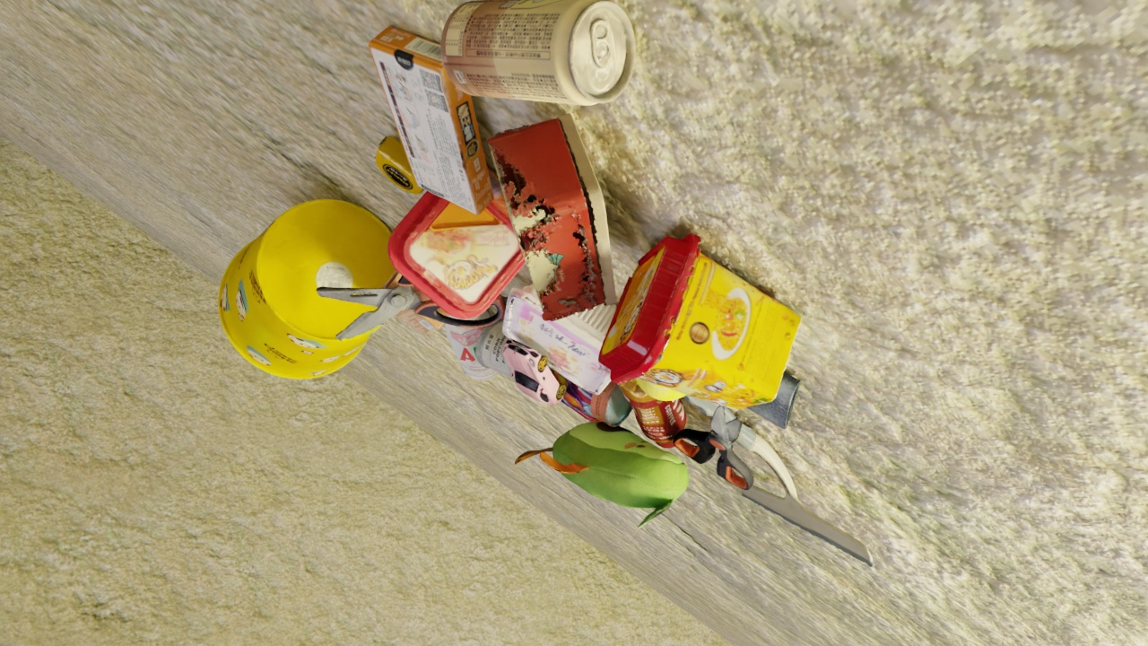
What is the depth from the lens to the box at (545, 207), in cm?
63.4
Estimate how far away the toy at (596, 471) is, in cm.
100.0
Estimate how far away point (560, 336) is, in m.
0.863
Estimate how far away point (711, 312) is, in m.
0.593
